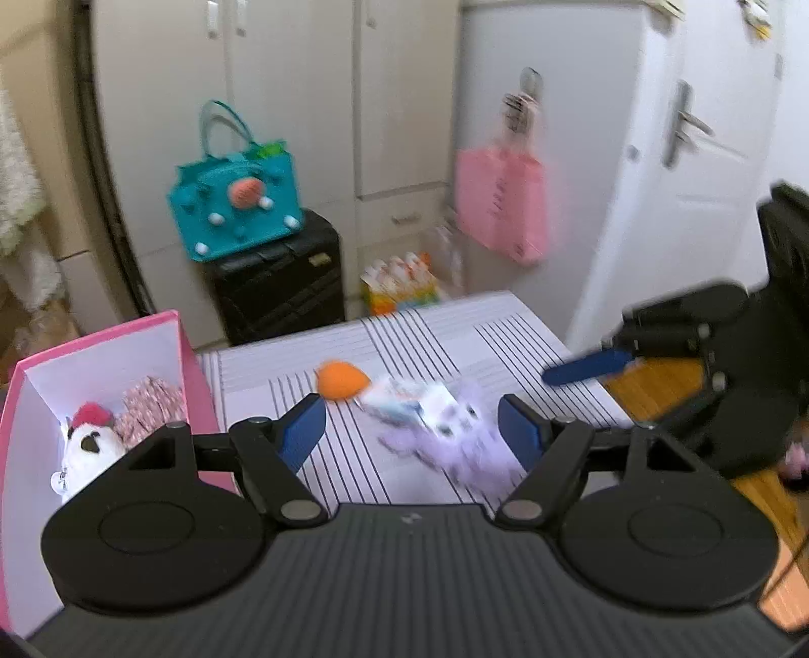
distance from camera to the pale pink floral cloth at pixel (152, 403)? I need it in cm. 25.8 cm
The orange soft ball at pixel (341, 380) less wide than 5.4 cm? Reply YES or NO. YES
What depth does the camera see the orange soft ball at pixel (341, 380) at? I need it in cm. 34.5 cm
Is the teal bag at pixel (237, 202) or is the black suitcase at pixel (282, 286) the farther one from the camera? The black suitcase
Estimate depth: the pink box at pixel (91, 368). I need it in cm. 26.2 cm
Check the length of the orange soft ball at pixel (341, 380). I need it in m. 0.052 m
